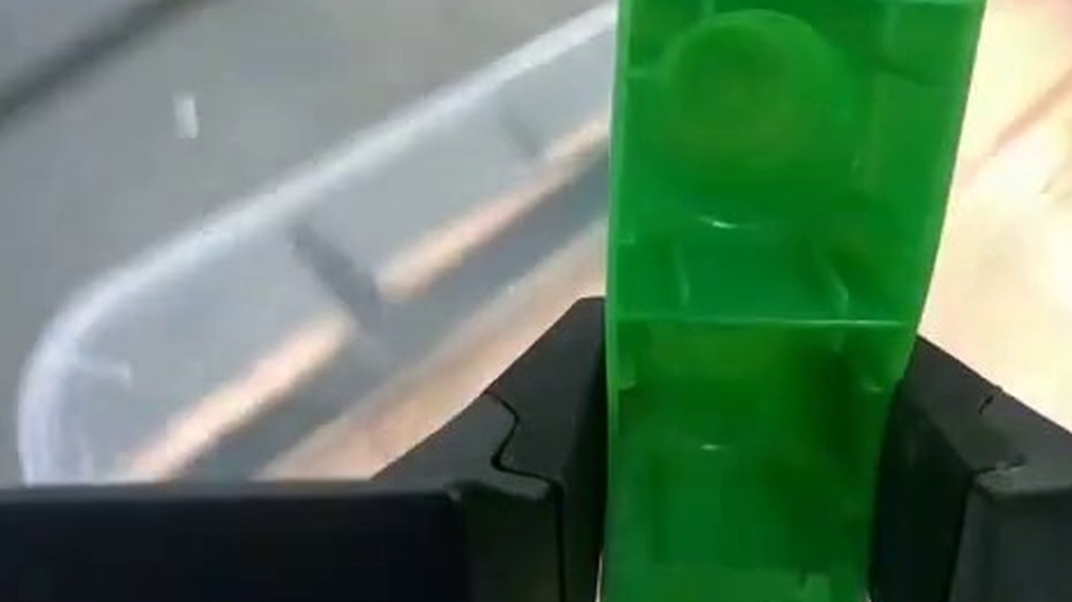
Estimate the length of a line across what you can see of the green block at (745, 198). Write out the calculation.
Actual size ≈ 3.4 cm
Endpoints: (611, 192), (944, 209)
Size in the image = √((944 − 611)² + (209 − 192)²) = 333 px
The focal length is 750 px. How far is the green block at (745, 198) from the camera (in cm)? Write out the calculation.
Distance = focal length × actual size / size in the image = 750 × 3.4 / 333 = 7.7 cm
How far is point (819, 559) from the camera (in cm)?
8.4
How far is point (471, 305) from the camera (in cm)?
33.7
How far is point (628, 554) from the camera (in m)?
0.085
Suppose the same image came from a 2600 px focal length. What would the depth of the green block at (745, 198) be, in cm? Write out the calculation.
Distance = focal length × actual size / size in the image = 2600 × 3.4 / 333 = 26.5 cm
